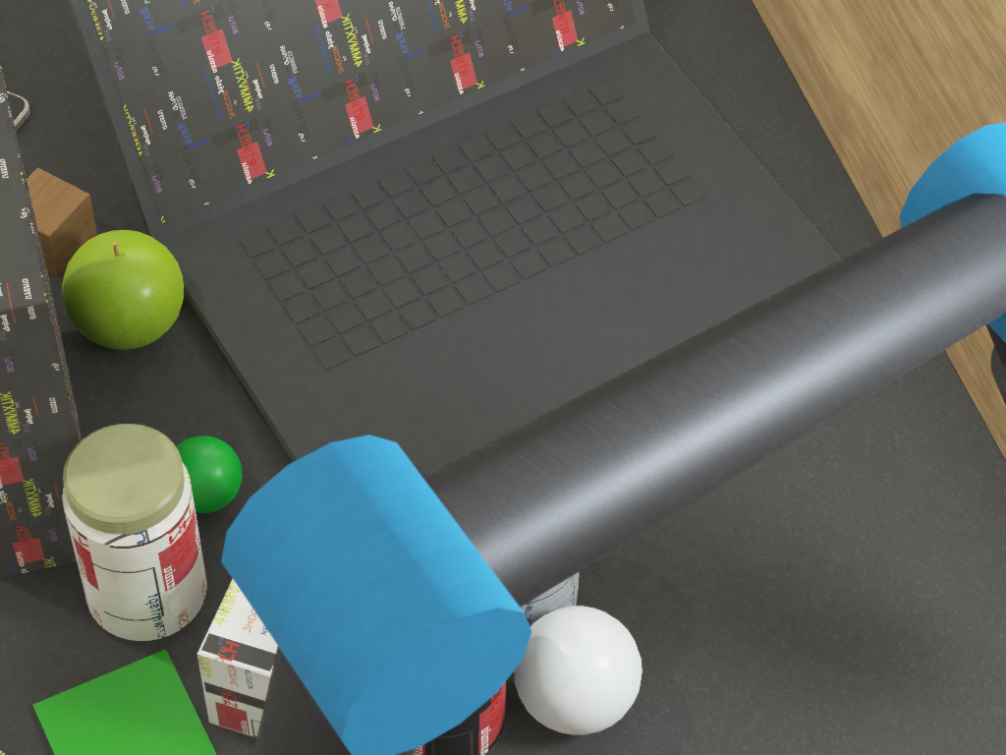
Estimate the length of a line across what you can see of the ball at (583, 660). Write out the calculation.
Physical size ≈ 6.5 cm
Edges: (557, 731), (602, 611)
Size in the image = sqrt((602 - 557)^2 + (731 - 611)^2) = 128 px
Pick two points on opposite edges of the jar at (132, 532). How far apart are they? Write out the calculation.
Physical size ≈ 6.3 cm
Edges: (72, 542), (195, 522)
Size in the image = sqrt((195 - 72)^2 + (542 - 522)^2) = 125 px
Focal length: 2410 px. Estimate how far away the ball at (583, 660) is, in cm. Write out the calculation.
Distance from the camera = focal length * physical size / size in the image = 2410 * 6.5 / 128 = 122.4 cm
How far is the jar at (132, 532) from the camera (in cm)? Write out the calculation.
Distance from the camera = focal length * physical size / size in the image = 2410 * 6.3 / 125 = 121.5 cm
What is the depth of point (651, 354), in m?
1.401
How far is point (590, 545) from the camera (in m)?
0.743
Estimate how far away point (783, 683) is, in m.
1.289
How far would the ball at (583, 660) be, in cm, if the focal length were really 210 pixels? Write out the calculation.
Distance from the camera = focal length * physical size / size in the image = 210 * 6.5 / 128 = 10.7 cm
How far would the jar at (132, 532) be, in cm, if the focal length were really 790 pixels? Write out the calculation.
Distance from the camera = focal length * physical size / size in the image = 790 * 6.3 / 125 = 39.8 cm
